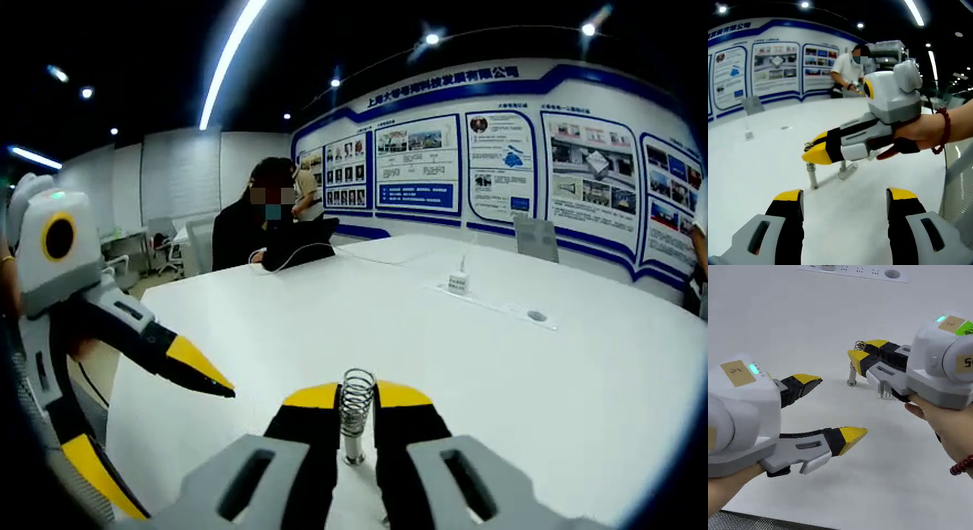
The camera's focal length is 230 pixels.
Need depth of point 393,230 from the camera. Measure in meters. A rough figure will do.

2.8

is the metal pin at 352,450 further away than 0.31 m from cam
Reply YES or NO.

NO

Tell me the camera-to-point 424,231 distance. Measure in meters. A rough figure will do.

2.5

